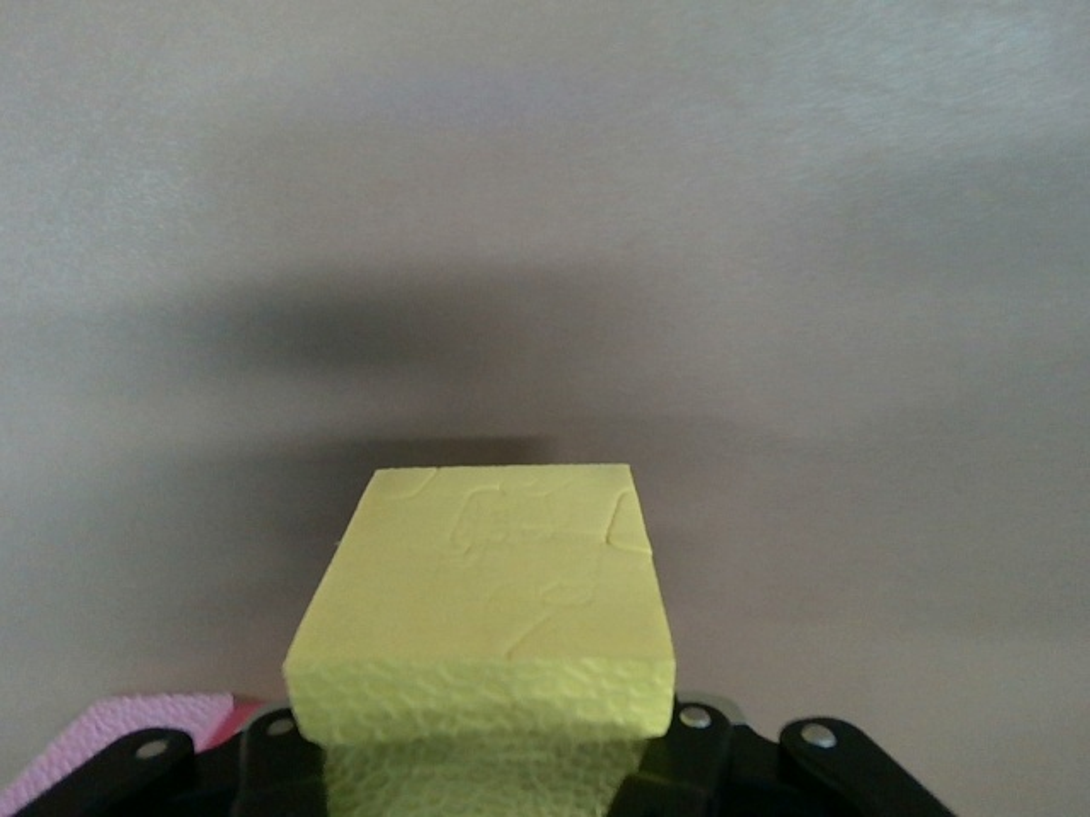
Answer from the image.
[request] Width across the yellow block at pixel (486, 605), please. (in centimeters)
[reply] Roughly 5.7 cm.
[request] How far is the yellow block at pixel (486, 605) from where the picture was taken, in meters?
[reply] Roughly 0.107 m from the viewpoint.
